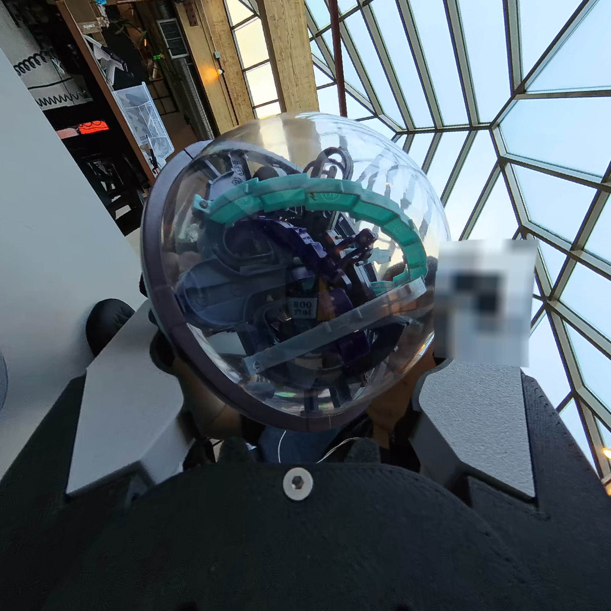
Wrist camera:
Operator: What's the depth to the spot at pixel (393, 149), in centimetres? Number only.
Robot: 11.6
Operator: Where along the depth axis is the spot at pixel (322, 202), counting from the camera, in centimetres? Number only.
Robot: 9.8
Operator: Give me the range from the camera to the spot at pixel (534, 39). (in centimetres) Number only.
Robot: 325.9
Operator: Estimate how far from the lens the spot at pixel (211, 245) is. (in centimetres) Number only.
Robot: 9.5
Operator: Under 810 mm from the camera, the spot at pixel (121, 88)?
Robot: no
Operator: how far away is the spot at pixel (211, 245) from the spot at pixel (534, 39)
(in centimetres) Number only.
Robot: 547.7
